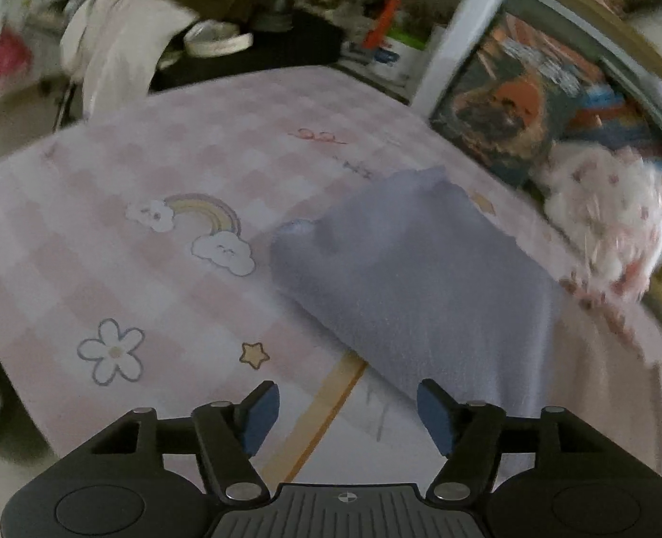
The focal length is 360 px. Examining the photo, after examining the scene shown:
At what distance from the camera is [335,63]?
22.74 inches

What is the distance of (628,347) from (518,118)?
0.339 meters

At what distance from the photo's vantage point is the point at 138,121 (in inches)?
11.34

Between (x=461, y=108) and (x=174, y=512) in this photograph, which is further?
(x=461, y=108)

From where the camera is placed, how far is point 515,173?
43.0 cm

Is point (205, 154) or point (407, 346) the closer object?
point (407, 346)

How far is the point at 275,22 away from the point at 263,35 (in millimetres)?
32

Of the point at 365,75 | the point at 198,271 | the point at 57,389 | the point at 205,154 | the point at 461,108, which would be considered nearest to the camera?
the point at 57,389

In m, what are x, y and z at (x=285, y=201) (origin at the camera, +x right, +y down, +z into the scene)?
(-0.035, -0.052, 0.270)

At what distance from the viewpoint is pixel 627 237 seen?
0.353 m

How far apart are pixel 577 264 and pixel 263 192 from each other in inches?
15.86

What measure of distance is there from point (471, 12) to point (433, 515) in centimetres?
56.9

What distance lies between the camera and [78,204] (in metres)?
0.205

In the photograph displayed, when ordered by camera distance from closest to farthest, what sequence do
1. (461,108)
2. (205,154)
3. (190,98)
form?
(205,154) < (190,98) < (461,108)

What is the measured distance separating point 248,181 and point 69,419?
212mm

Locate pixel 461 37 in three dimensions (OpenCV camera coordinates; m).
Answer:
(0.184, -0.347, 0.418)

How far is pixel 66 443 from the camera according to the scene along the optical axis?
0.117 m

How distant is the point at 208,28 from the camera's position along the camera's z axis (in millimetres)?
389

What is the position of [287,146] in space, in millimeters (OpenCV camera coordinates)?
(-42, -118, 326)

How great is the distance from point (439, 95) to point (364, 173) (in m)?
0.265

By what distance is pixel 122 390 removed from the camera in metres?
0.145

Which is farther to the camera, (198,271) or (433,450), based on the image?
(198,271)

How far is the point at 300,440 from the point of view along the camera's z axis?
159 mm
